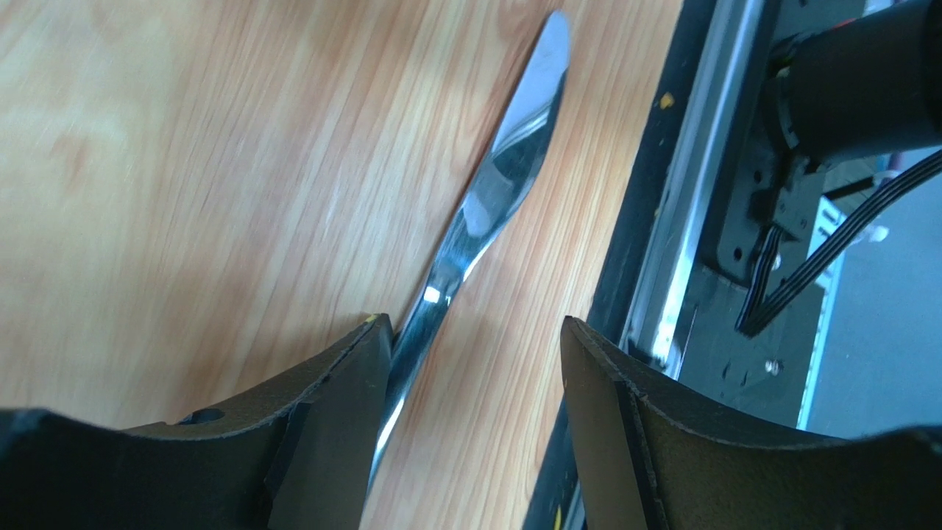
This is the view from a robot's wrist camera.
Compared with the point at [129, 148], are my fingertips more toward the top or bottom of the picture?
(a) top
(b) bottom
b

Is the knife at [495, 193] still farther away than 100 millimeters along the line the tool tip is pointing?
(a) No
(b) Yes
a

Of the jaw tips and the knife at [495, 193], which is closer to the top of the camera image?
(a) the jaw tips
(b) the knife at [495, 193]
b

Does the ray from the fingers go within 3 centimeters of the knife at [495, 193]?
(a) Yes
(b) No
a

